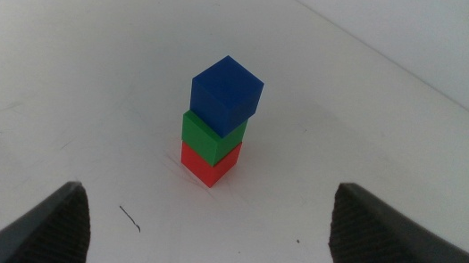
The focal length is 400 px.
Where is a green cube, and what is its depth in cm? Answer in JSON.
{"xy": [212, 146], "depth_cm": 41.6}
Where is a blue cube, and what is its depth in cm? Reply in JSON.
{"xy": [225, 86], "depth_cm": 38.3}
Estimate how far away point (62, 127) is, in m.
0.522
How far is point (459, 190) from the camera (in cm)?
50.5
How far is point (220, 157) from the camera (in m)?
0.439
